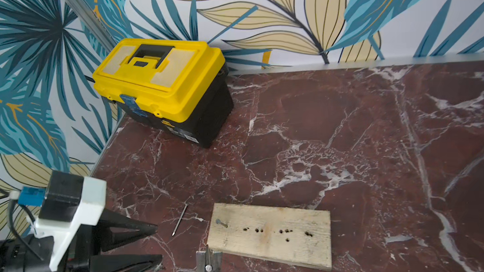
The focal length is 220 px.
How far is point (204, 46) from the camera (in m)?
0.45
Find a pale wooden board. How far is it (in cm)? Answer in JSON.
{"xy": [305, 250], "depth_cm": 34.1}
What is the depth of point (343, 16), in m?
0.46
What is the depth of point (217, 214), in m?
0.43
